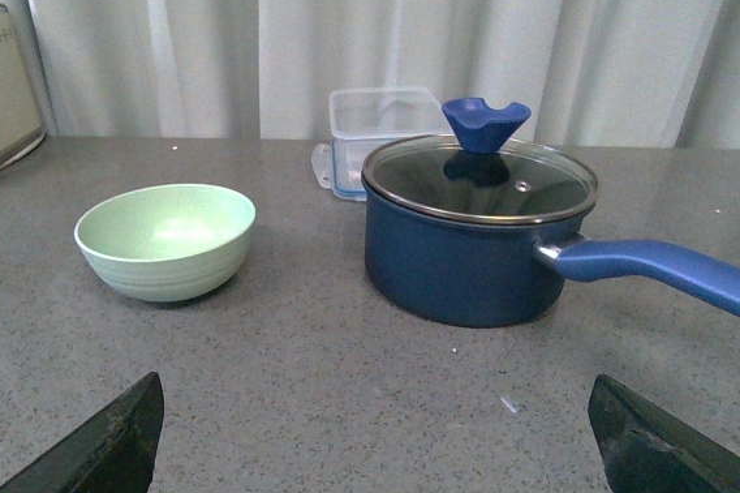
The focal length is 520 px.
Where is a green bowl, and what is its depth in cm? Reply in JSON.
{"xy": [164, 243], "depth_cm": 44.6}
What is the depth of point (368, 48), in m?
0.684
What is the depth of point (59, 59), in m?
0.699
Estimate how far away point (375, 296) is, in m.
0.399
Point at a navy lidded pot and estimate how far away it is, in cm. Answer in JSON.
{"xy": [473, 245], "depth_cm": 32.6}
